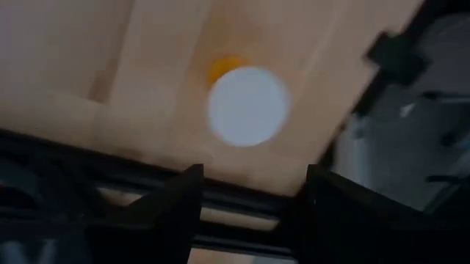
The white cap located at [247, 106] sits 3.9 cm from the gripper's fingertips.
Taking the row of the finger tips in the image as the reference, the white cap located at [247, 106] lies above it.
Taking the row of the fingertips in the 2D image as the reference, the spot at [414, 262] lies below it.
